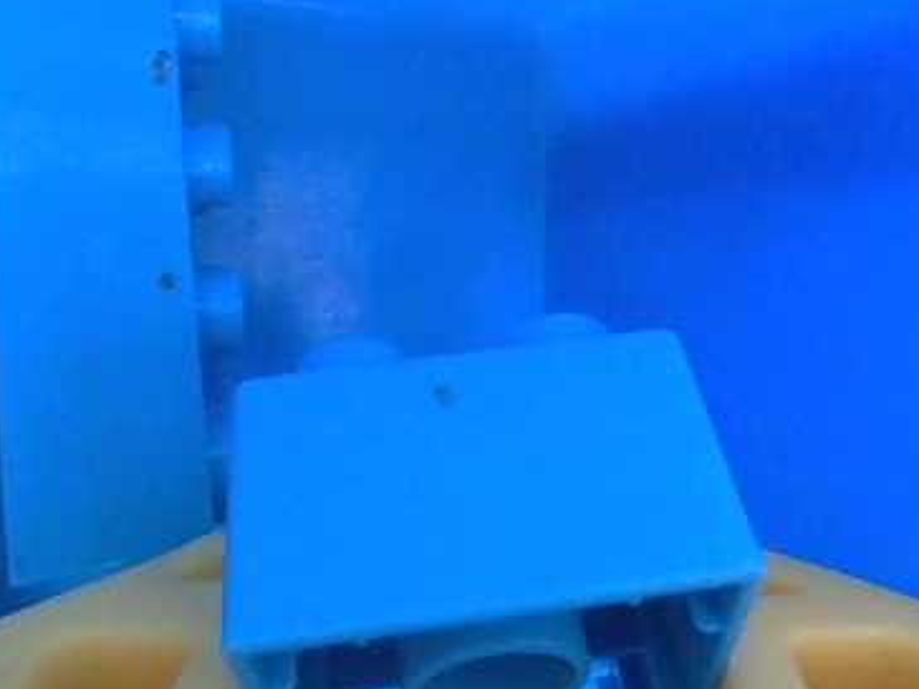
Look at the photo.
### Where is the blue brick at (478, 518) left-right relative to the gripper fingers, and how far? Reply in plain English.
Roughly 1 mm left.

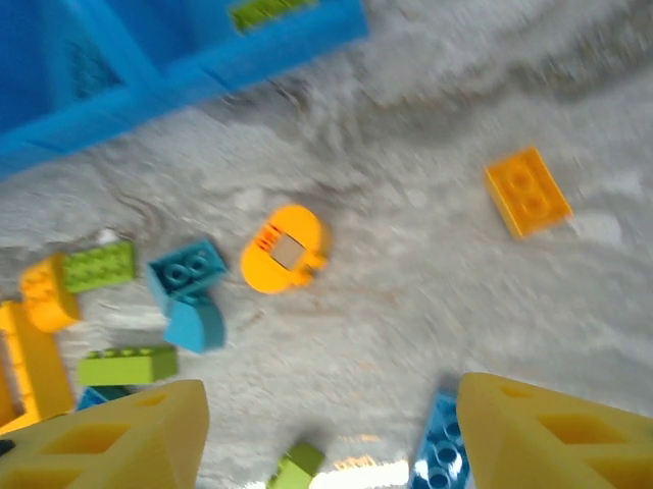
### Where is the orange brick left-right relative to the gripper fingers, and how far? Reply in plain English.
Roughly 119 mm right.

